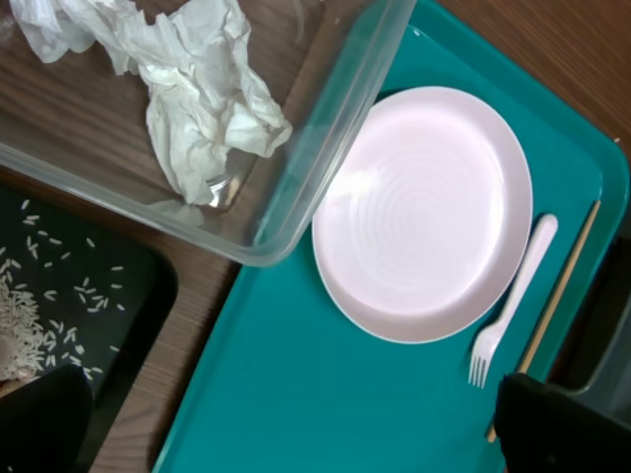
Input: how far ahead along the gripper direction is the white plate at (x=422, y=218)
I need it in meters.
Output: 0.230 meters.
Input: Need depth of the white fork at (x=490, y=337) from the camera. I need it in meters.
Output: 0.363 meters.
Input: Which way to the white fork from the tool tip, left or right?
Output: Right.
